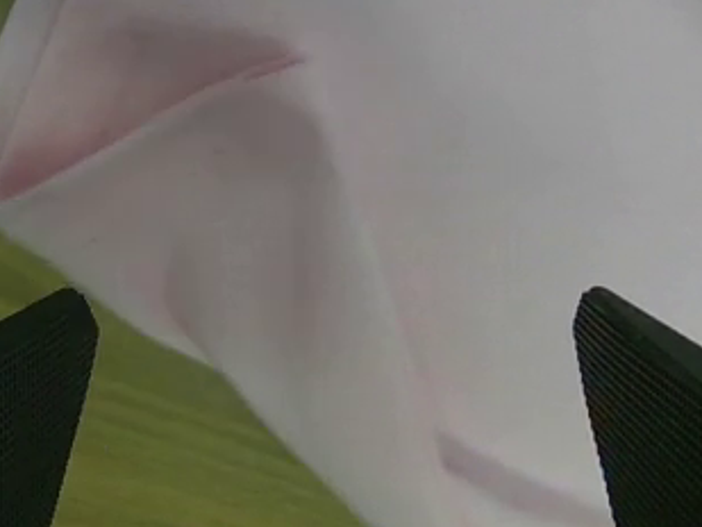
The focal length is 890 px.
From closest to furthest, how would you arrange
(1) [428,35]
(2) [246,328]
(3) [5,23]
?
1. (3) [5,23]
2. (1) [428,35]
3. (2) [246,328]

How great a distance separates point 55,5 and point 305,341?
0.329 feet

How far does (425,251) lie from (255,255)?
1.70 inches

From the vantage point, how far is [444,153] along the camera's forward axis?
216mm

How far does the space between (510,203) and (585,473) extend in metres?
0.10

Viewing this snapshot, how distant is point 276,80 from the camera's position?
19.9cm

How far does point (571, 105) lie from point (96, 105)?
0.11 meters

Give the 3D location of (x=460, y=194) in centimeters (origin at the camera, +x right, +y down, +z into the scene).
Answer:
(2.7, -1.7, 22.1)

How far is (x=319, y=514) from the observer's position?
252mm

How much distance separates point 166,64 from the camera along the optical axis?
0.19m

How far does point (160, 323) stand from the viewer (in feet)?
0.71

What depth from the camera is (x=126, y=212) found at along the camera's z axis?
204mm

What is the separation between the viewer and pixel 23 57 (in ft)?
0.61

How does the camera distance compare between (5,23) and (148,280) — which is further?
(148,280)

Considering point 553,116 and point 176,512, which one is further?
point 176,512

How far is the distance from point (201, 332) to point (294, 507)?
0.06 m

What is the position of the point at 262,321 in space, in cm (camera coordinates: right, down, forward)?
(-2.2, 1.4, 22.4)

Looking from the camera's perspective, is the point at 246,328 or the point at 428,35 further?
the point at 246,328

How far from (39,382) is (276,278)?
95mm

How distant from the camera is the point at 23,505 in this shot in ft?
0.41

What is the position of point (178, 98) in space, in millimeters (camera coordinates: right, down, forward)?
(-38, -37, 196)

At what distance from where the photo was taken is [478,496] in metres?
0.26

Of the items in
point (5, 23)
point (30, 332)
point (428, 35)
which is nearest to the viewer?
point (30, 332)
